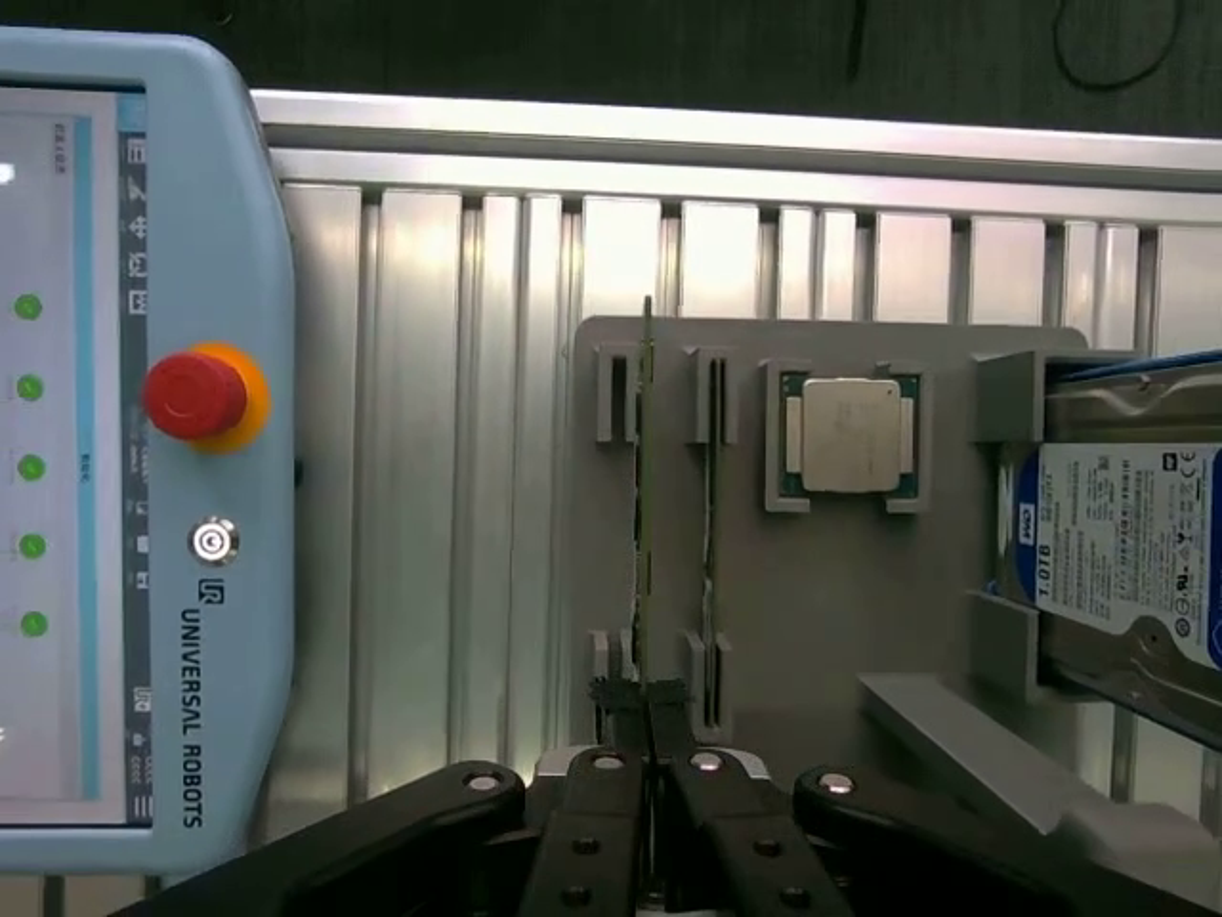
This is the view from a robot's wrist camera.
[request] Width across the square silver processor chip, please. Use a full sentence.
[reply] In reality, the square silver processor chip is 1.5 inches wide.
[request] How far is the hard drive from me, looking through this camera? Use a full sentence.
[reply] The distance between the camera and the hard drive comes out to 9.2 inches.
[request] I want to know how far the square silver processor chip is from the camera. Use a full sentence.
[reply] The estimated depth of the square silver processor chip from the camera is 11.2 inches.
